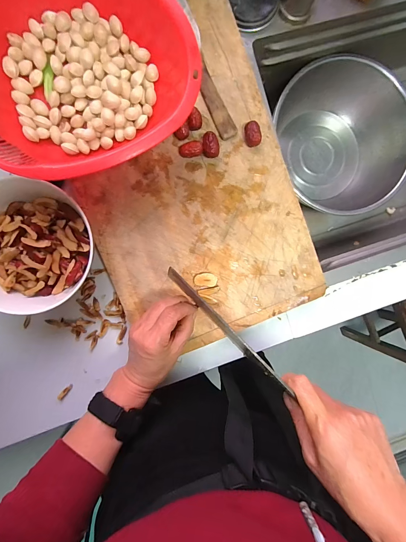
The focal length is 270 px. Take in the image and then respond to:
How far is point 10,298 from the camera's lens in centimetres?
32.4

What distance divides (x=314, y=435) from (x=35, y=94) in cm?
46.7

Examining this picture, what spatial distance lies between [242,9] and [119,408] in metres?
0.550

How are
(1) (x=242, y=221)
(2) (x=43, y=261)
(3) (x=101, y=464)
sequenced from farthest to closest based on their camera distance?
(1) (x=242, y=221) > (2) (x=43, y=261) > (3) (x=101, y=464)

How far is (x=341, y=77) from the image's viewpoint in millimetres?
543

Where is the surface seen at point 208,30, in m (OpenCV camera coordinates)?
(0.008, -0.316, 0.357)

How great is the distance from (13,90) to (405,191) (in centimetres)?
78.7

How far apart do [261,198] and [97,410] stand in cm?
34.0

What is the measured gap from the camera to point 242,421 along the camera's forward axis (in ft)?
0.997

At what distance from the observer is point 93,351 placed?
1.300 feet

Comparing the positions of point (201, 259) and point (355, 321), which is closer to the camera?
point (201, 259)

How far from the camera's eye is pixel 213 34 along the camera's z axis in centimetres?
35.9

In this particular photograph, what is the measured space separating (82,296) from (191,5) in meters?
0.414

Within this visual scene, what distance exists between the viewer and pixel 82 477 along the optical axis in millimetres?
281

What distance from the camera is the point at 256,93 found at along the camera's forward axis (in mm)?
369

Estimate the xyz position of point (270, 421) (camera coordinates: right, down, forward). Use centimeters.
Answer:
(9.2, 20.6, 37.3)

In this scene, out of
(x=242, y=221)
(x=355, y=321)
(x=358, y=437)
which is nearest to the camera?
(x=358, y=437)

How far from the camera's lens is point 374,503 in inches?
8.44

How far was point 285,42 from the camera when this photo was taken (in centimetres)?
42.3

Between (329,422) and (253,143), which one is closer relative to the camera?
(329,422)

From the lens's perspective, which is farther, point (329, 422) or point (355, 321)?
point (355, 321)

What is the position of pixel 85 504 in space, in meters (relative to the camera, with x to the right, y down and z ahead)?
(-0.119, 0.238, 0.277)

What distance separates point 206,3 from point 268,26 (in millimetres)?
100
